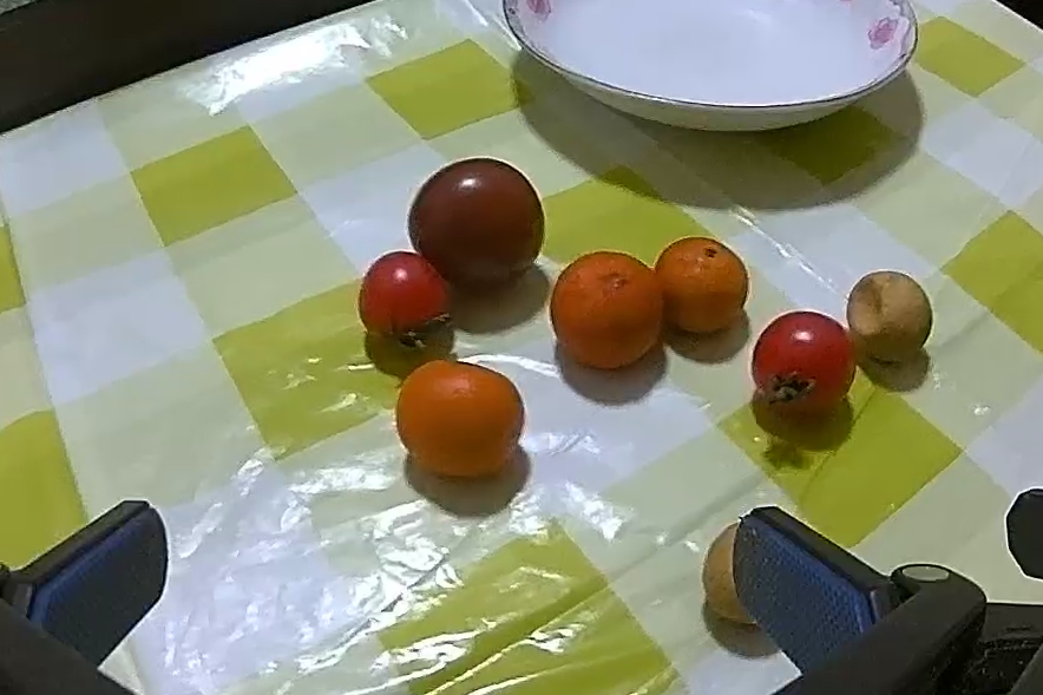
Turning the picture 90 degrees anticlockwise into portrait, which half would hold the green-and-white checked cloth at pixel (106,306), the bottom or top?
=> bottom
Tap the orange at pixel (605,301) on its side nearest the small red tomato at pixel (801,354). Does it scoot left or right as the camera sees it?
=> left
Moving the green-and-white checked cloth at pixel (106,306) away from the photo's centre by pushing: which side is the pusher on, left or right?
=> right
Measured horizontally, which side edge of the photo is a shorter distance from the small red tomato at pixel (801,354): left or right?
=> right
